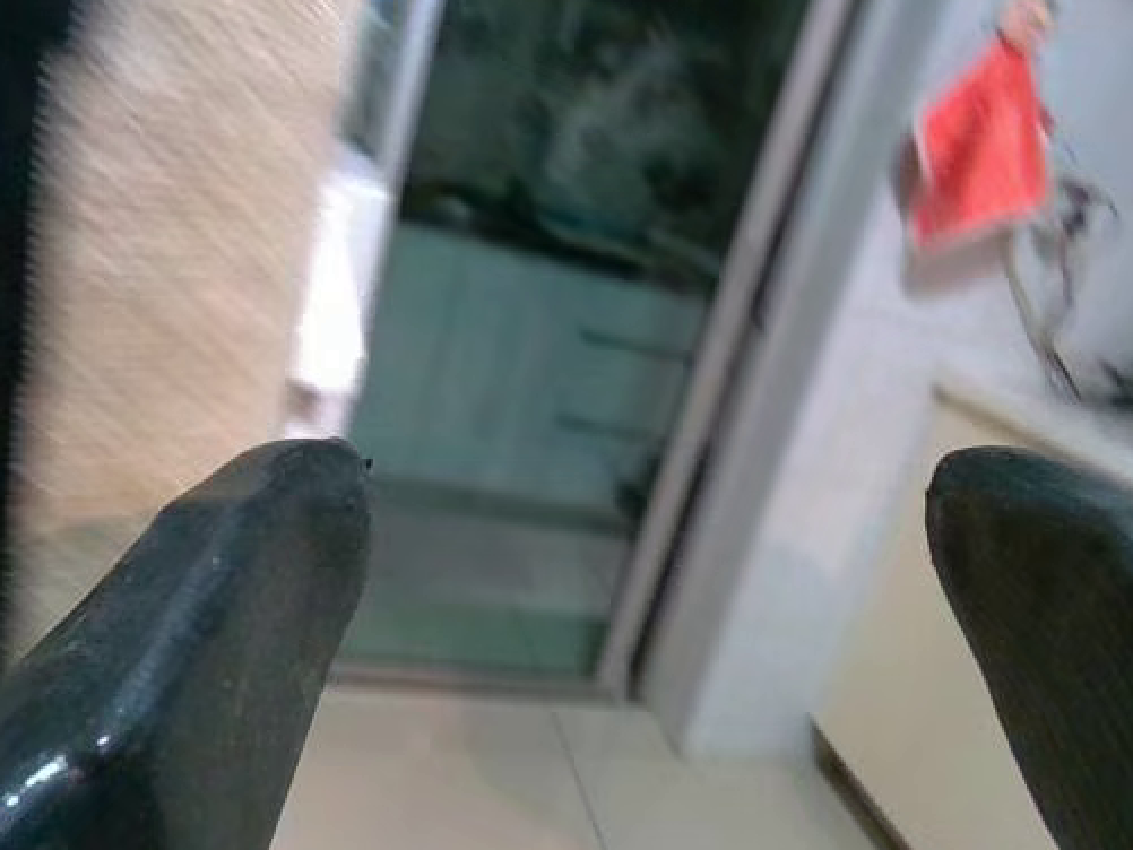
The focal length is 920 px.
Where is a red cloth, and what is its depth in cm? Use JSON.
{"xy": [978, 136], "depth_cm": 111.3}
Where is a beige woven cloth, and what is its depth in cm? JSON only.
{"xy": [200, 80], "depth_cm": 12.0}
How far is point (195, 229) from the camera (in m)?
0.13
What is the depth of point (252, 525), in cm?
7.3
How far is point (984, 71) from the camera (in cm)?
110.4
